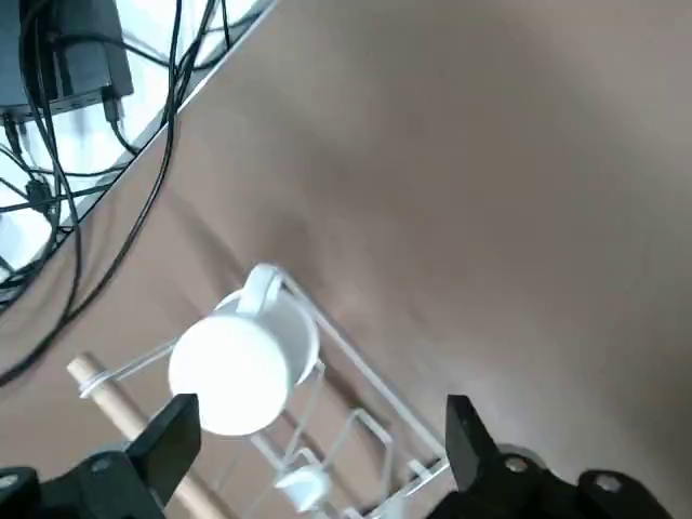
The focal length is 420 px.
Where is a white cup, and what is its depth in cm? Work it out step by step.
Location: (243, 357)
Endpoints: (209, 315), (287, 399)
Apparent size = sqrt((287 - 209)**2 + (399 - 315)**2) = 115 px
Actual size ~ 6.0 cm
Distance = focal length * actual size / apparent size = 420 * 6.0 / 115 = 21.9 cm
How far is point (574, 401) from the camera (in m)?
0.347
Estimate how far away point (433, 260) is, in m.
0.356
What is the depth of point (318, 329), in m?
0.381
